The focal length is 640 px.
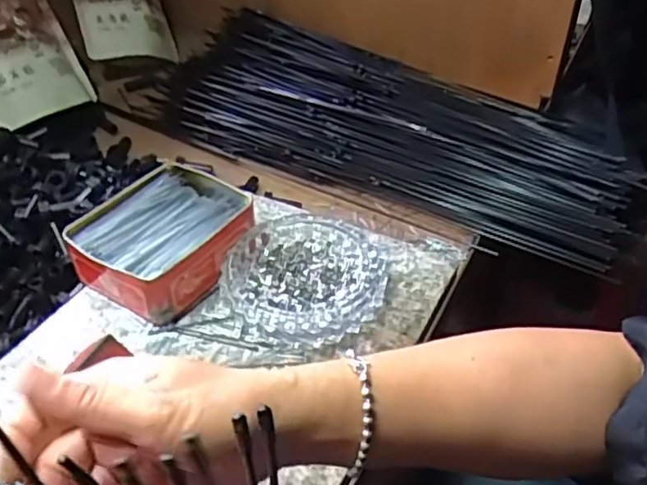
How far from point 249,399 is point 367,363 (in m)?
0.065

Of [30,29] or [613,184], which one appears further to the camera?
[30,29]

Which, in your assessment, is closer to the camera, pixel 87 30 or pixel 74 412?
pixel 74 412

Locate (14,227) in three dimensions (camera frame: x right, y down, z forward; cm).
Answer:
(-25.9, -1.3, 56.9)

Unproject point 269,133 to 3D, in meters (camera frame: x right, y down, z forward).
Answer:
(-0.058, -0.120, 0.711)

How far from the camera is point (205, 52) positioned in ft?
2.863

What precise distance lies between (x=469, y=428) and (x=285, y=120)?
0.470 metres

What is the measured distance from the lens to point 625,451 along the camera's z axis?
1.025 ft

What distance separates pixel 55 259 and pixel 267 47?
42.1 centimetres

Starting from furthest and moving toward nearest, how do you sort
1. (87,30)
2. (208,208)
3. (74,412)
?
(87,30) → (208,208) → (74,412)

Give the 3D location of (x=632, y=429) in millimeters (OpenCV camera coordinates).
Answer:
(154, 93, 308)

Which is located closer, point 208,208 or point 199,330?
point 199,330

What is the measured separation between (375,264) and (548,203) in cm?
19.8

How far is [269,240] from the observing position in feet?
1.793

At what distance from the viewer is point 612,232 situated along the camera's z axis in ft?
1.849

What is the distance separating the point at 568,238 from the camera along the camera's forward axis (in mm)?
565

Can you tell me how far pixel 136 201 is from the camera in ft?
1.807

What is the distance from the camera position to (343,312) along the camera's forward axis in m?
0.472

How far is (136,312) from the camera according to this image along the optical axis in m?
0.510

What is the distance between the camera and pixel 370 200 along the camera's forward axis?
636 millimetres

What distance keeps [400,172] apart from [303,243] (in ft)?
0.508

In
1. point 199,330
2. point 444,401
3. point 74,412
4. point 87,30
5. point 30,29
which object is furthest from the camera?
point 87,30

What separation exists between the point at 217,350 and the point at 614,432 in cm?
28.0
